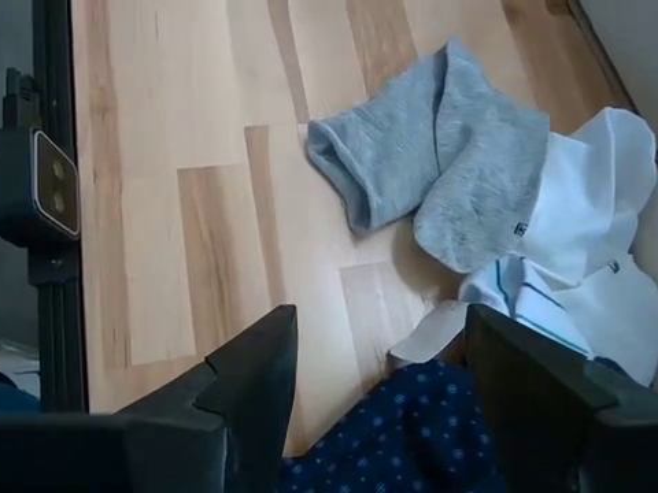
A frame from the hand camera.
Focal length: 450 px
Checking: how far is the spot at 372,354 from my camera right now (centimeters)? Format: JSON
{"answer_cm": 25.5}
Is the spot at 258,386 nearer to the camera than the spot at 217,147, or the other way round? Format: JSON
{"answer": "spot at 258,386"}
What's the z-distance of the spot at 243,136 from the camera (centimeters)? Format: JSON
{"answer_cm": 28.0}
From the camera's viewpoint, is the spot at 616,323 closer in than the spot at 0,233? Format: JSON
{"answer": false}
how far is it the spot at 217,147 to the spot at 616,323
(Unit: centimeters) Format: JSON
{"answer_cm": 26.7}
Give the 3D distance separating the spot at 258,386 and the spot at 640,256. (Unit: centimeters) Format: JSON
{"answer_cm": 31.0}
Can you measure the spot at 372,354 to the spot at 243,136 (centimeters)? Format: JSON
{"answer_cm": 15.6}
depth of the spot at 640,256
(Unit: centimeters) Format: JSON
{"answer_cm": 29.1}
